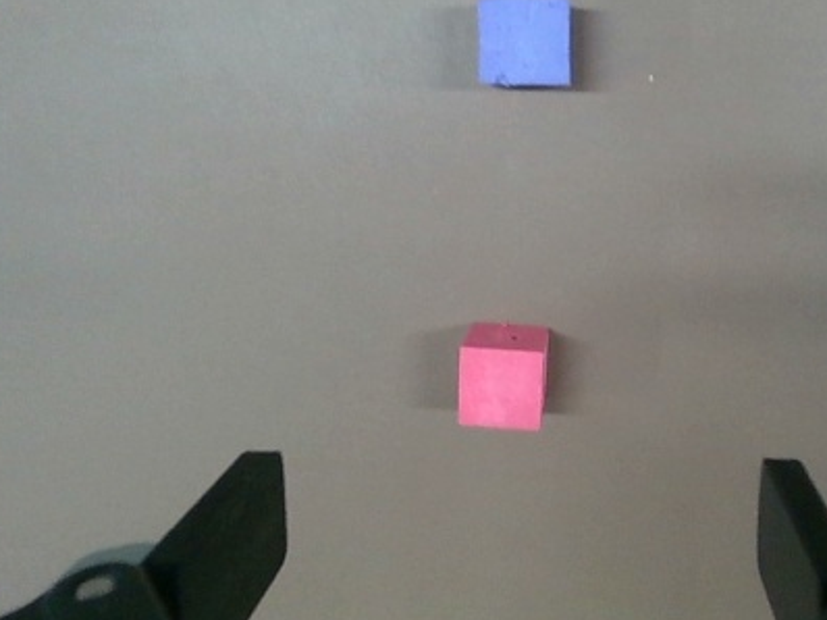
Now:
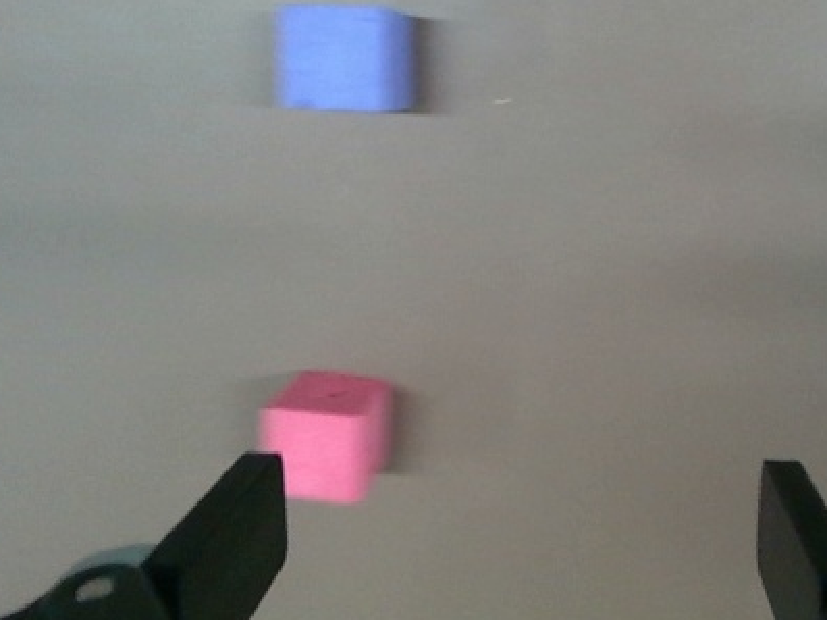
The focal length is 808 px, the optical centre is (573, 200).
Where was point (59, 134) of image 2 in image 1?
[261, 120]
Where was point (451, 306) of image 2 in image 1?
[607, 260]
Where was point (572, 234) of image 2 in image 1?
[711, 191]
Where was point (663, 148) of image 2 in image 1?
[789, 114]
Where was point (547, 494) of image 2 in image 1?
[691, 425]
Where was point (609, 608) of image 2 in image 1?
[747, 528]
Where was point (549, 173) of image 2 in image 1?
[691, 139]
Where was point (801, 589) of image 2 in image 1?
on the gripper
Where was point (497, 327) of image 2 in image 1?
[647, 276]
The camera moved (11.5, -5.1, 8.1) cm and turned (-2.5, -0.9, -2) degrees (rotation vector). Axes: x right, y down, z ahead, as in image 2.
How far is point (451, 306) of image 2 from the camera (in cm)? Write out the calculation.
Match in image 1: (607, 260)
Lens distortion: small
Without the rotation = (607, 260) rotated by (2.5, 0.9, 2) degrees = (618, 226)
Shift in x = 618 − 451 = 167 px
Pixels from centre = 618 − 573 = 45 px
Depth = (focal length × move right − pixels from centre × move ahead) / shift = (808 × 11.5 − 45 × 8.1) / 167 = (9292 − 364.5) / 167 = 8927.5 / 167 = 53.5 cm
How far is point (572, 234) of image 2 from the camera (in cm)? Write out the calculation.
Match in image 1: (711, 191)
Lens distortion: small
Without the rotation = (711, 191) rotated by (2.5, 0.9, 2) degrees = (725, 161)
Shift in x = 725 − 572 = 153 px
Pixels from centre = 725 − 573 = 152 px
Depth = (focal length × move right − pixels from centre × move ahead) / shift = (808 × 11.5 − 152 × 8.1) / 153 = (9292 − 1231.2) / 153 = 8060.8 / 153 = 52.7 cm
